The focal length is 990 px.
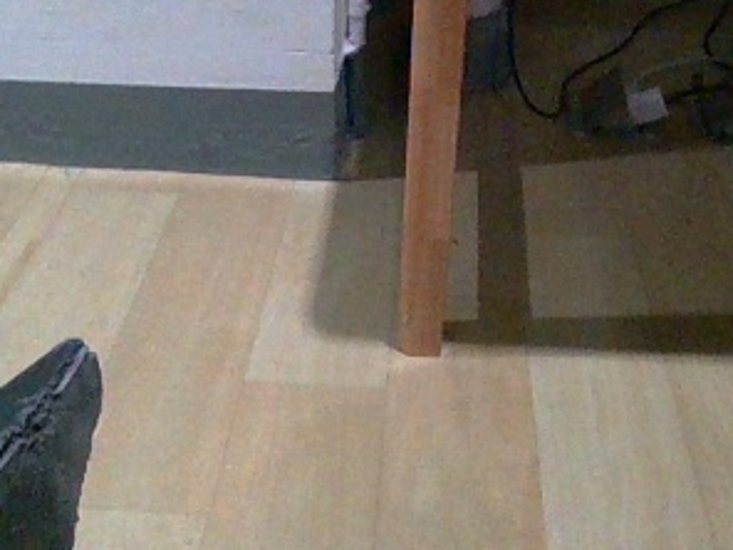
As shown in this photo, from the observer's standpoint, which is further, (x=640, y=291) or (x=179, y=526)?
(x=640, y=291)

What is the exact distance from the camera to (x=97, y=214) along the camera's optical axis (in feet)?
3.395

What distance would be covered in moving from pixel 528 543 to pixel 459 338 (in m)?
0.228

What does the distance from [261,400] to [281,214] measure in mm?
256

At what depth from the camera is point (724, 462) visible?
791 mm

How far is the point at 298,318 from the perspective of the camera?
0.924m

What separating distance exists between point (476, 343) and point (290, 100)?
0.320 m

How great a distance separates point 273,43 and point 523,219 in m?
0.321

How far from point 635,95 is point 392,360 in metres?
0.559

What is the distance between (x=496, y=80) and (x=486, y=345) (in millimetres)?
463

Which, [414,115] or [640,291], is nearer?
[414,115]

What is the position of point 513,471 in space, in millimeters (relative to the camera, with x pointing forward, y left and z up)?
(786, -116, -152)

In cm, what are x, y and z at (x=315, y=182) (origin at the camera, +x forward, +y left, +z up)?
(108.1, 5.5, 10.3)

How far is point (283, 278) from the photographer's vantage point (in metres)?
0.966

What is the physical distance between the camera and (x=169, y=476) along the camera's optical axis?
78.8 cm

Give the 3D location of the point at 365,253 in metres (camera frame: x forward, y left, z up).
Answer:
(0.997, 0.000, 0.022)

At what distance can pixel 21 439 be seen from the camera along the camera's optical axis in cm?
8.5

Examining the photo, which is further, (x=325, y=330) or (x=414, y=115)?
(x=325, y=330)

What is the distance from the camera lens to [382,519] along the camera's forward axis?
750mm

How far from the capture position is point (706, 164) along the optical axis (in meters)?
1.146

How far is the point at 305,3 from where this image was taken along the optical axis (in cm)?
95.6
